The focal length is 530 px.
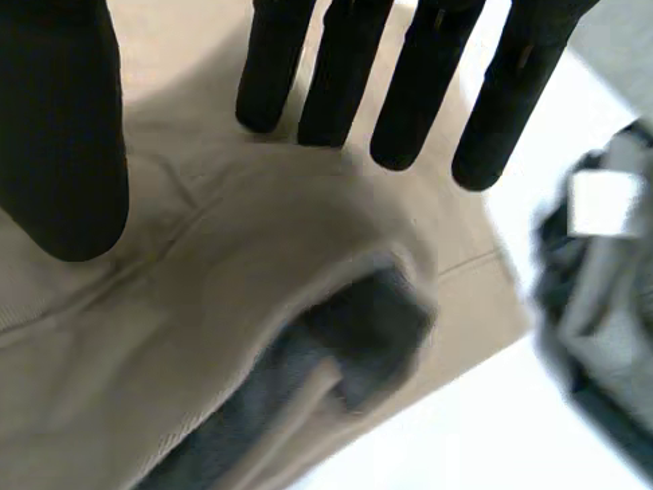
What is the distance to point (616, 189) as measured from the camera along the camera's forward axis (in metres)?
0.310

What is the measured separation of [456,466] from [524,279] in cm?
13.3

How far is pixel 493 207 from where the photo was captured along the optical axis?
33.8 centimetres

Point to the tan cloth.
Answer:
(208, 309)

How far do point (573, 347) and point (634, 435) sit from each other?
0.057 meters

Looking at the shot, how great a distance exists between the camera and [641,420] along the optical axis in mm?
263

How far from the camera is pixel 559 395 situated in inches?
10.93

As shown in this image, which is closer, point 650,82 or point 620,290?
point 620,290

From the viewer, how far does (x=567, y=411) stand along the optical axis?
0.275 metres

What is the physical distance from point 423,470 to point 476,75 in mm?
324

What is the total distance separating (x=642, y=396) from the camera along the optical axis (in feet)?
0.831

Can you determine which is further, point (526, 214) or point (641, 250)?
point (526, 214)

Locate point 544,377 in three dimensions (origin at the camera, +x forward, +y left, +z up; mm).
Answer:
(279, -110, -68)

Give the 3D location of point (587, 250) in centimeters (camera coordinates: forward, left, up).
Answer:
(29.5, -14.0, -0.3)

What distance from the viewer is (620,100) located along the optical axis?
0.628 m

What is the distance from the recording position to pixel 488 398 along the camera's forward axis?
25.0cm

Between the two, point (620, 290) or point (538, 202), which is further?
point (538, 202)

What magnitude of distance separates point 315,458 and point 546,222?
0.803ft
